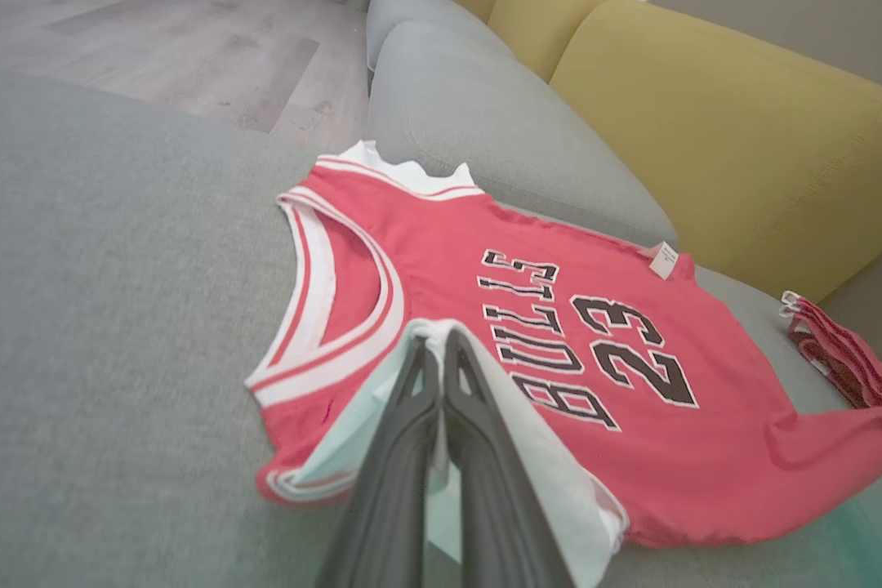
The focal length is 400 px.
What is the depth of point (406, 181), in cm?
35.3
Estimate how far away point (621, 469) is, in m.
0.213
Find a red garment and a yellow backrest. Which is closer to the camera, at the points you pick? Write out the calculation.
Red garment: at (833, 345), depth ≈ 40.2 cm
Yellow backrest: at (789, 162), depth ≈ 62.9 cm
Depths: 40.2 < 62.9
Closer to the camera: red garment
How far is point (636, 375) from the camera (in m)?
0.270
